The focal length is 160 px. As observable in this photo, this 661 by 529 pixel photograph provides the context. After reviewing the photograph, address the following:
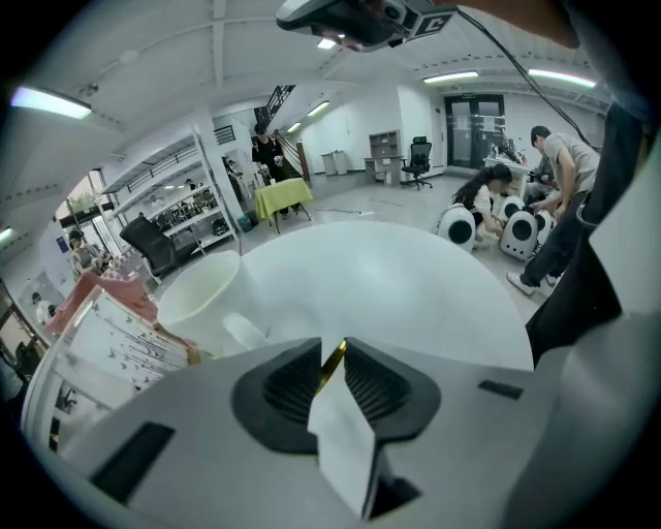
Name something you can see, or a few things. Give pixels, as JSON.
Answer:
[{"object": "cup", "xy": [200, 301]}]

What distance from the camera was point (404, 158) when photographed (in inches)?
111.83

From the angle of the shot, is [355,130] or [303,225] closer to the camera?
[303,225]

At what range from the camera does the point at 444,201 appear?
2070mm

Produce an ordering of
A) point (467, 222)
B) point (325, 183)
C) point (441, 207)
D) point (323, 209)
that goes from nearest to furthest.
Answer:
point (467, 222)
point (441, 207)
point (323, 209)
point (325, 183)

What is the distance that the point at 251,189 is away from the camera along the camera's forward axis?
4.448 m

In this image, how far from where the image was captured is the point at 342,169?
4420mm

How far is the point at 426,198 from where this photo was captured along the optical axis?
2.274 m

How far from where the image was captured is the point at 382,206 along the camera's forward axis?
7.460 feet

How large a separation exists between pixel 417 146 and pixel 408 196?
1409mm

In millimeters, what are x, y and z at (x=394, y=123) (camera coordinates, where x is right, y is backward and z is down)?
(1312, -2563, -2997)

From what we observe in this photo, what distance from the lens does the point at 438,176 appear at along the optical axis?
3770 millimetres

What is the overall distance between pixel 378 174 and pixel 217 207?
3.573 metres

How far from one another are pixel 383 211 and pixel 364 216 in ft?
1.040

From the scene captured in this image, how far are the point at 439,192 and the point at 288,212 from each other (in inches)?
115.62

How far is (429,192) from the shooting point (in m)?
2.540

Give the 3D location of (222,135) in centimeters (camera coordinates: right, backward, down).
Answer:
(-455.4, -453.9, -522.6)
